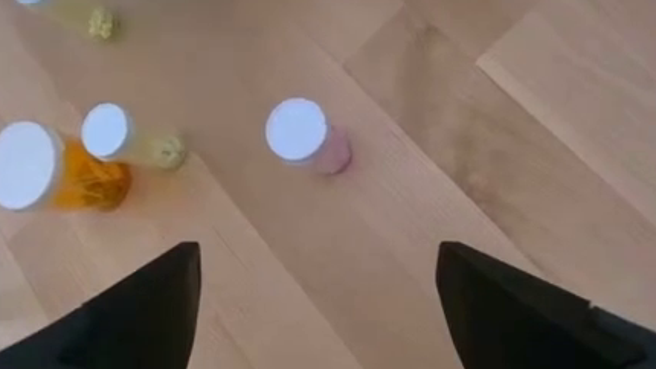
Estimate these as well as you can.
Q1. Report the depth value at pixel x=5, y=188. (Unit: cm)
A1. 22.8 centimetres

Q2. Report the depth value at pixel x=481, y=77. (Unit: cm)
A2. 25.0 centimetres

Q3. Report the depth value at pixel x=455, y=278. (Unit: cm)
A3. 10.2 centimetres

